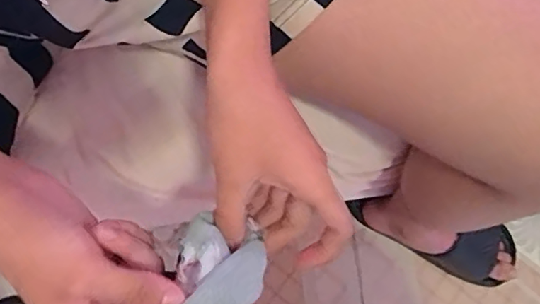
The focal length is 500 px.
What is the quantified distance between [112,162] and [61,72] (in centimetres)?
10.4

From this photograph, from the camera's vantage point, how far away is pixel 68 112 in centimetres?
46.0

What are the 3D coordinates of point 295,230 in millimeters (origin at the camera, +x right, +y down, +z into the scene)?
(17, 53, 352)

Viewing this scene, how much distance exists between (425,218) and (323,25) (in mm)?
303

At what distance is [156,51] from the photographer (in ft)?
1.554

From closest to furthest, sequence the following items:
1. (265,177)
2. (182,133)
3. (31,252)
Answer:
(31,252)
(265,177)
(182,133)

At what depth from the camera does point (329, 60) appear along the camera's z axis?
360 mm

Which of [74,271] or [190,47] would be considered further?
[190,47]

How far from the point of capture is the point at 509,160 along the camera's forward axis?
13.11 inches

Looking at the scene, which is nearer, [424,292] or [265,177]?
[265,177]

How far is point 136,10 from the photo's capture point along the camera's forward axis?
1.267 feet

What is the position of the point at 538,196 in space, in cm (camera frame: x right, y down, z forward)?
(18.7, 3.0, 36.5)

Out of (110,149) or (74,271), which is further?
(110,149)

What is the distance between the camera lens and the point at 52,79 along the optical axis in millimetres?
477

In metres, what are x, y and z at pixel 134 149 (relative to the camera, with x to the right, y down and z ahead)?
(-0.128, -0.003, 0.466)

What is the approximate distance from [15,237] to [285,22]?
221 millimetres

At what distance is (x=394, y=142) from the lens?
0.506 metres

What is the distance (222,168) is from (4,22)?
0.706 feet

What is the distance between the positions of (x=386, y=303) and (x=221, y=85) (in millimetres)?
630

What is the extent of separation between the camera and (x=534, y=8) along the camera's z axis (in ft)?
1.029

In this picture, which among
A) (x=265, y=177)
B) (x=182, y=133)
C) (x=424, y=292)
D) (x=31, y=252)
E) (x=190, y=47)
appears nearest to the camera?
(x=31, y=252)

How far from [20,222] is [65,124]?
0.205m

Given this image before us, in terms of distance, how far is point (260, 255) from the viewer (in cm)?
32.1
